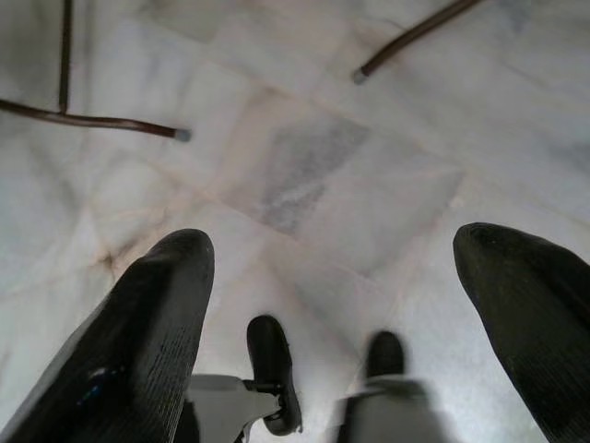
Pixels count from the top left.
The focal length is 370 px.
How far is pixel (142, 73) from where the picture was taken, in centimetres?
About 88.2 centimetres
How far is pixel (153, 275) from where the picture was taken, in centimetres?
About 6.9 centimetres
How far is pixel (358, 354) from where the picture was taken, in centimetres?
About 64.2 centimetres
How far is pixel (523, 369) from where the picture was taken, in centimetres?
About 7.4 centimetres
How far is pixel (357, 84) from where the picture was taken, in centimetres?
About 74.1 centimetres
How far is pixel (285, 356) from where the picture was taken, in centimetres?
About 61.0 centimetres
